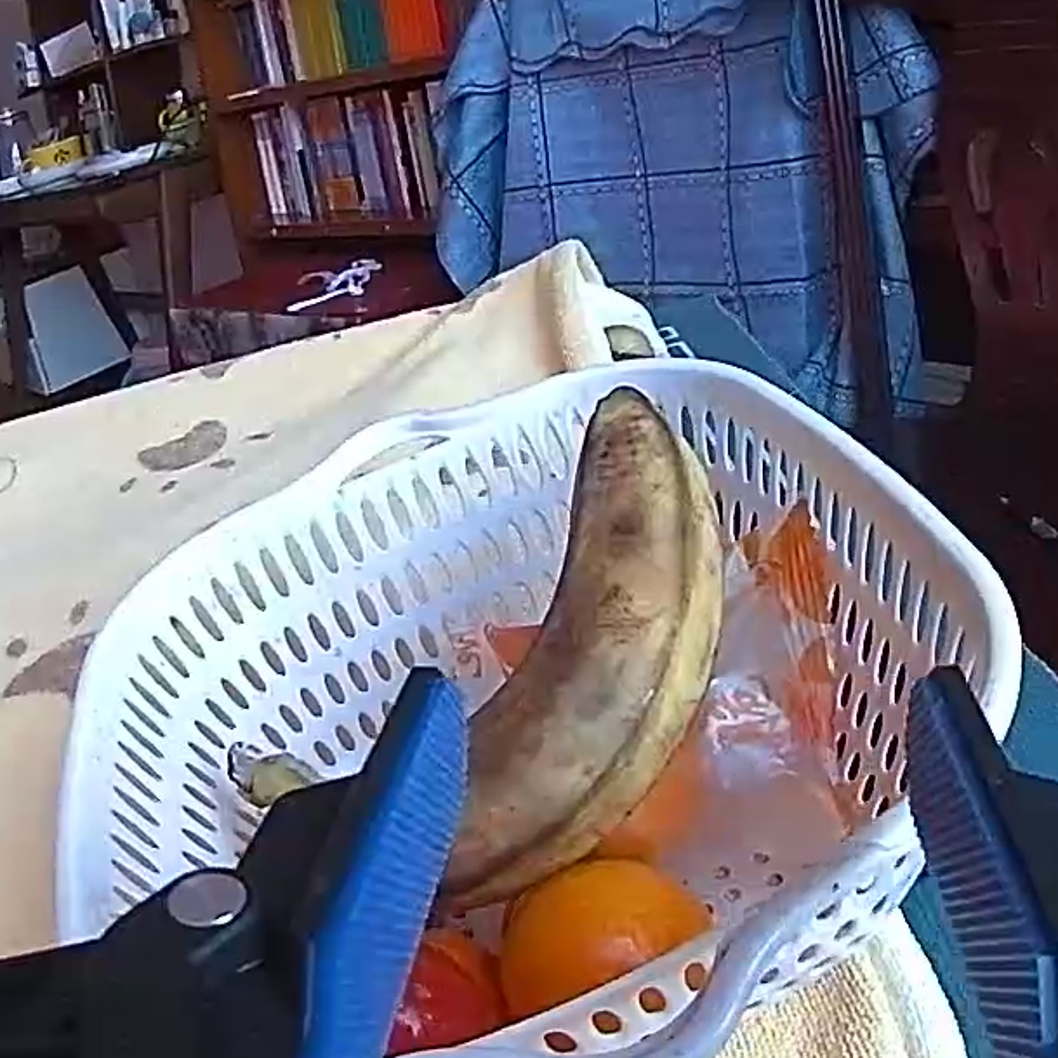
Would a ruler show the brown-spotted yellow banana as wider than 66 mm?
(a) Yes
(b) No
(b) No

Camera-to-white perforated plastic basket range?
(a) 386 mm
(b) 250 mm
(c) 595 mm
(b) 250 mm

What distance is the brown-spotted yellow banana from the camera at?
(a) 169 mm
(b) 72 mm
(c) 110 mm
(a) 169 mm

